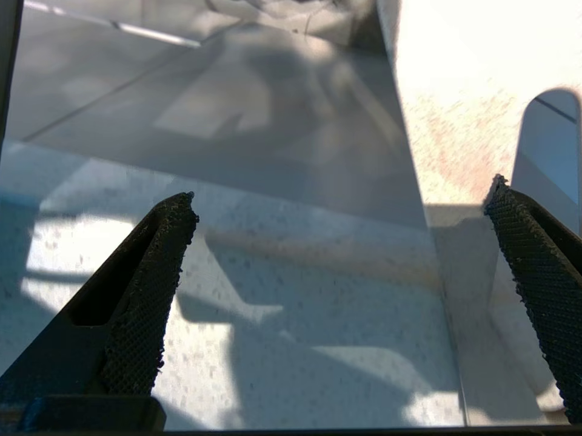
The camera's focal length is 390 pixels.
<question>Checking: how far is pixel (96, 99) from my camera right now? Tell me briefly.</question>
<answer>I'd estimate 28cm.</answer>
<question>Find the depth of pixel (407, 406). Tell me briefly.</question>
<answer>Close to 19cm.</answer>
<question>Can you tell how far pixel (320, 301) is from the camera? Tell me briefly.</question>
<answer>Looks like 16cm.</answer>
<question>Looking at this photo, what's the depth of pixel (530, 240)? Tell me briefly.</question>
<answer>10cm from the camera.</answer>
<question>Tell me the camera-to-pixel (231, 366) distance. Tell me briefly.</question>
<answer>18cm.</answer>
